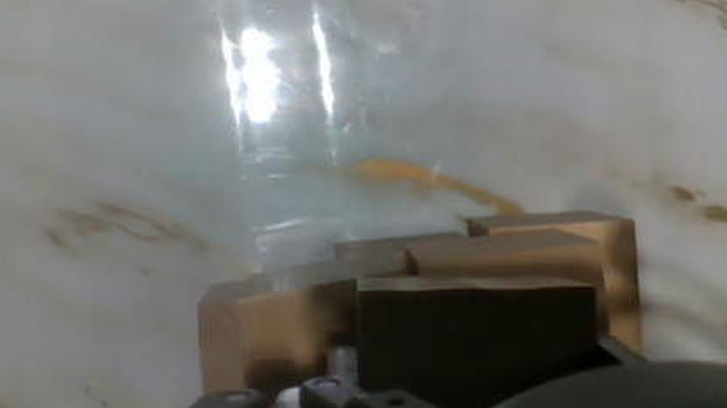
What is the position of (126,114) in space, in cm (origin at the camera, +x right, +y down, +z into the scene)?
(-11.1, -4.2, 36.5)

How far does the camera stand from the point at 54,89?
1.190 ft

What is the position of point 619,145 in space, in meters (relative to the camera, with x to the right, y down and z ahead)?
(0.121, -0.028, 0.379)

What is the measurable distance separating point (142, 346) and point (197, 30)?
0.494ft

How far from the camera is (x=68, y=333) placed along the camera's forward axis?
0.37 meters

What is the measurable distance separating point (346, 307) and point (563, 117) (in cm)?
18.5

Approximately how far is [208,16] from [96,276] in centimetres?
13.3

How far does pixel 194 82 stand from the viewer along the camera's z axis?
0.37 meters

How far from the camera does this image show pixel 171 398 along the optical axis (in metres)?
0.37

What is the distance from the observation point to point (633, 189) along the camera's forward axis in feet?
1.25

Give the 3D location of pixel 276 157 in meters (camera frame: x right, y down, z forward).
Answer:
(-0.041, -0.022, 0.370)

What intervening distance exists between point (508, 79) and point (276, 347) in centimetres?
19.4

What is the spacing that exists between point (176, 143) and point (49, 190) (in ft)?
0.21

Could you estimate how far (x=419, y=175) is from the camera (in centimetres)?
37.4

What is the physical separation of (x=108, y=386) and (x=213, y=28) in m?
0.17

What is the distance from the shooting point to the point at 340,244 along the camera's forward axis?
0.37 m

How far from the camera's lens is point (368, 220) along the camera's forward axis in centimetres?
37.4

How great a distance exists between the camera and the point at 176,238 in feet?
1.21
